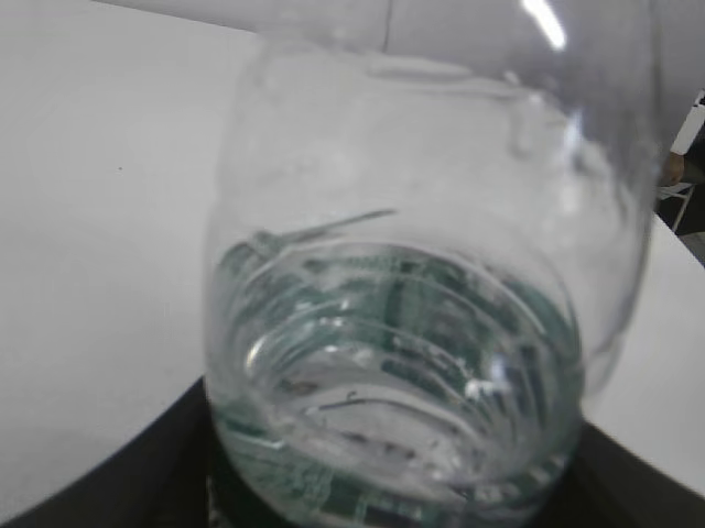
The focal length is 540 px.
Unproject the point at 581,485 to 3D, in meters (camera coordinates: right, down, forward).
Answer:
(0.032, 0.034, 0.077)

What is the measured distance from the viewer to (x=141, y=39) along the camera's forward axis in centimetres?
51.9

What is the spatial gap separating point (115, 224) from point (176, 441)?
183mm

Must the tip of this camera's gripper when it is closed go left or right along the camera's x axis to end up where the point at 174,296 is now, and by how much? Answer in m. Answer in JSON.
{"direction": "left", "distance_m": 0.073}

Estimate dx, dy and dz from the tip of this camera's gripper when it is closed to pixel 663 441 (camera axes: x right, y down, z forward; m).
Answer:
(0.107, 0.034, 0.073)

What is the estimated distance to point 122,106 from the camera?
0.37 m

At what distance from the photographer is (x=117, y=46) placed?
0.48 m

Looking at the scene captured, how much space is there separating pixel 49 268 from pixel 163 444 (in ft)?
0.51

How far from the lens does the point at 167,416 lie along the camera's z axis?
0.09 meters

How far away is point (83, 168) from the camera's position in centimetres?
28.6

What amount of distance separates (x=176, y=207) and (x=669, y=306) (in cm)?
25.2

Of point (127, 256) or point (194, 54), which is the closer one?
point (127, 256)

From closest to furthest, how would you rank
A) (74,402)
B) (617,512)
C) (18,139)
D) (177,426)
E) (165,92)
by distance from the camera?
(617,512) < (177,426) < (74,402) < (18,139) < (165,92)

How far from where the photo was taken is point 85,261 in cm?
22.1

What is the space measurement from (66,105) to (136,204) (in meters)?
0.14

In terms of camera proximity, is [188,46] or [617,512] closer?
[617,512]

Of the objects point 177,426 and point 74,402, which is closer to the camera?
point 177,426

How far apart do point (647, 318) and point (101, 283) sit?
245 mm

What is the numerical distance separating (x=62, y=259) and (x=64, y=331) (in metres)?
0.04

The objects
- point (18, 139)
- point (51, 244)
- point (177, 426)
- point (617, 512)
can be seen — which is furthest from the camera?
point (18, 139)

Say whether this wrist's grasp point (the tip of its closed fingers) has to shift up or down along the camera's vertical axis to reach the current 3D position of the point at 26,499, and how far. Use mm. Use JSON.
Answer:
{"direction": "down", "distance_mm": 28}

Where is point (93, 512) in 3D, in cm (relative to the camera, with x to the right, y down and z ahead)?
(-3.3, 3.3, 6.9)

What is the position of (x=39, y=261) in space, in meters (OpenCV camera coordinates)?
(-0.124, 0.006, 0.215)

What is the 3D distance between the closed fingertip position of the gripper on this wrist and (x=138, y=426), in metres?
0.08

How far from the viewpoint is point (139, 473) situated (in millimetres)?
78

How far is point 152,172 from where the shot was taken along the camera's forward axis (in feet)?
0.98

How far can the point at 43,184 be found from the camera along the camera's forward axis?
26.6cm
